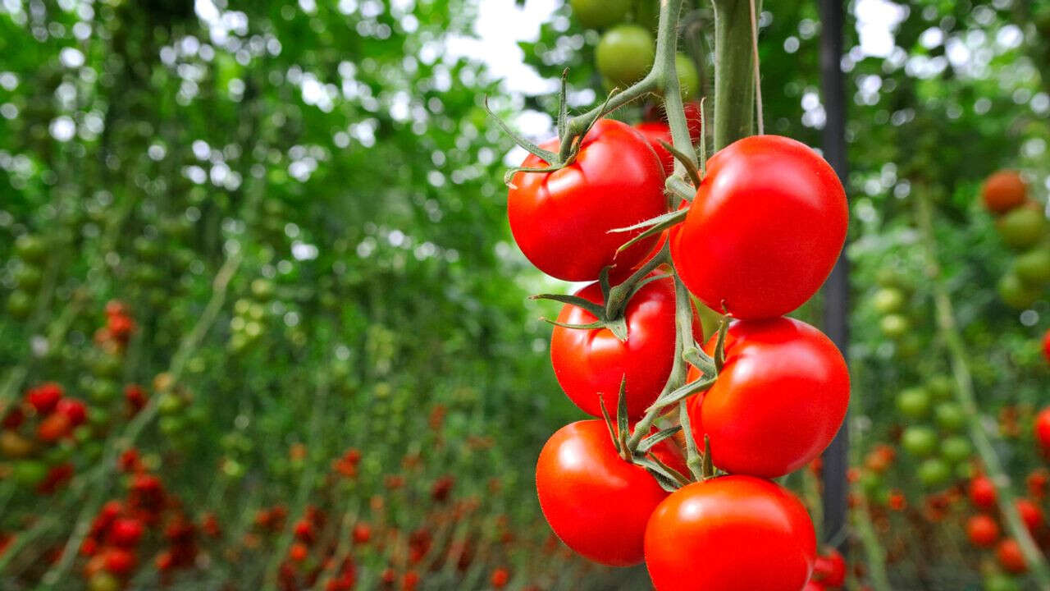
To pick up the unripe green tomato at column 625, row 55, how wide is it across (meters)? 0.047 meters
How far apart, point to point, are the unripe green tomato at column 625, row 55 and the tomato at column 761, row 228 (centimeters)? 30.9 centimeters
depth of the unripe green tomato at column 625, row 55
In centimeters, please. 56.9 centimeters
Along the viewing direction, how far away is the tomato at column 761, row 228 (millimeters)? 302 millimeters
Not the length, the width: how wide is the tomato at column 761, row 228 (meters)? 0.062 meters
